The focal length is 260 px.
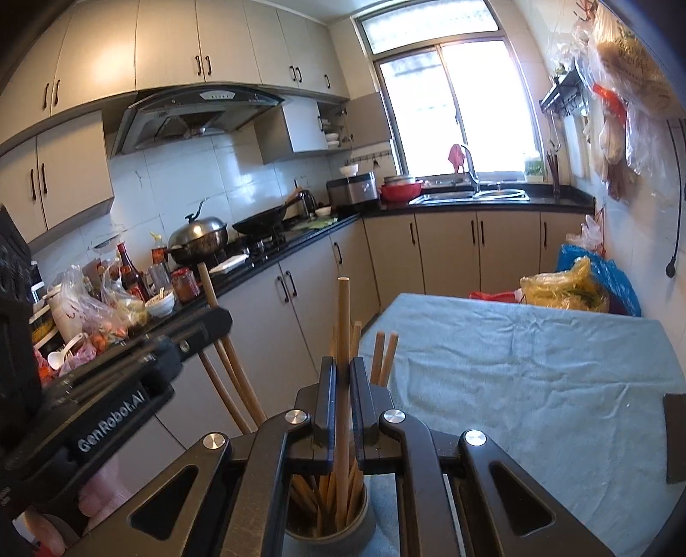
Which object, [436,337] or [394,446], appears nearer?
[394,446]

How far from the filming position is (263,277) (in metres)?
1.06

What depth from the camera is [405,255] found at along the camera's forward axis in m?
1.61

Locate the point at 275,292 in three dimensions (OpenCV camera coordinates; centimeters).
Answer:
(-27.3, -1.4, 112.8)

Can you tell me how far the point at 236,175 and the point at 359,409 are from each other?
1.72 m

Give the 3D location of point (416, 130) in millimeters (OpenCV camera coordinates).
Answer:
(627, -1330, 1734)

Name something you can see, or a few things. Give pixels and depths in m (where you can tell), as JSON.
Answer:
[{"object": "table", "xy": [535, 343], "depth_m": 0.365}, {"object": "yellow plastic bag", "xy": [562, 287], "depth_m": 0.609}, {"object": "round metal utensil holder", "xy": [331, 528]}]

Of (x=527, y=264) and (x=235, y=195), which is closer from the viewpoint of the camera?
(x=527, y=264)

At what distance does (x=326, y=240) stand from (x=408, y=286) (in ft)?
2.20

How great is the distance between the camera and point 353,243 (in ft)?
5.19

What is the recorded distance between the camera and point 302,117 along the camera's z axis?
1.45 m

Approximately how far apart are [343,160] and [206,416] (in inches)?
83.59

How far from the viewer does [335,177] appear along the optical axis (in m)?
2.20

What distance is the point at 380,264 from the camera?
1758 mm

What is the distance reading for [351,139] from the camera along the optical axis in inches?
75.67

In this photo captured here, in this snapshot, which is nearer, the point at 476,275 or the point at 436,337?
the point at 436,337

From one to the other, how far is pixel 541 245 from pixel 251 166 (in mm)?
1818

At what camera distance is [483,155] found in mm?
1521
